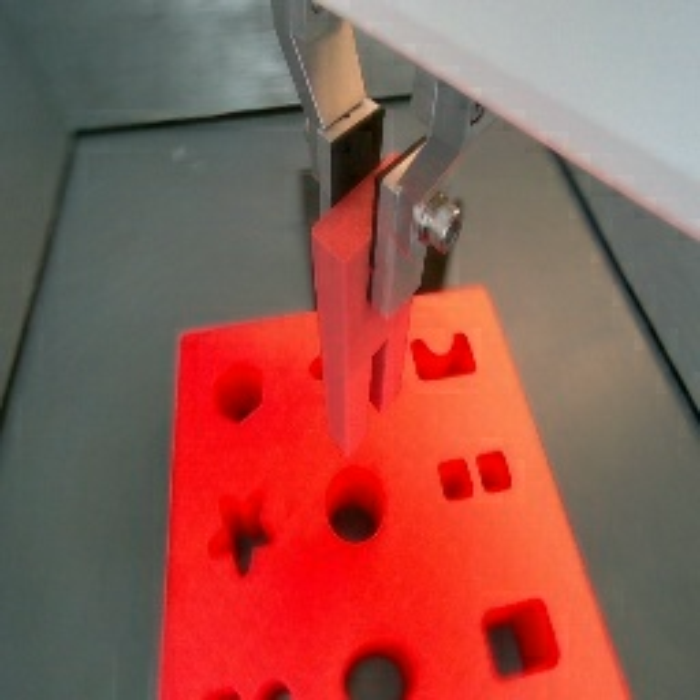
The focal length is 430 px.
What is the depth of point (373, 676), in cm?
24.8
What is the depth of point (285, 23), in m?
0.105
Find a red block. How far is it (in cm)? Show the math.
Position in the image: (463, 570)
Edges: (173, 494), (556, 494)
Size in the image = 556 − 173 = 383 px
Actual size ≈ 22.6 cm
Distance = focal length × actual size ÷ size in the image = 430 × 22.6 ÷ 383 = 25.4 cm
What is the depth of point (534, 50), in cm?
6.2
